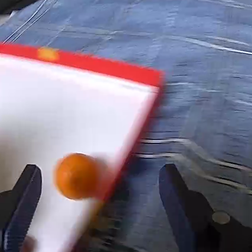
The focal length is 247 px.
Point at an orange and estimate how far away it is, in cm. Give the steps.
Location: (76, 175)
Opposite edges: (76, 200), (79, 153)
Size in pixels = √((79 - 76)² + (200 - 153)²) = 47 px
Real size ≈ 3.1 cm
Depth = focal length × real size / size in pixels = 247 × 3.1 / 47 = 16.3 cm
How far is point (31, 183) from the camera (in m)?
0.098
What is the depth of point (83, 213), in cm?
15.7
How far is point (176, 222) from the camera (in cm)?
8.3
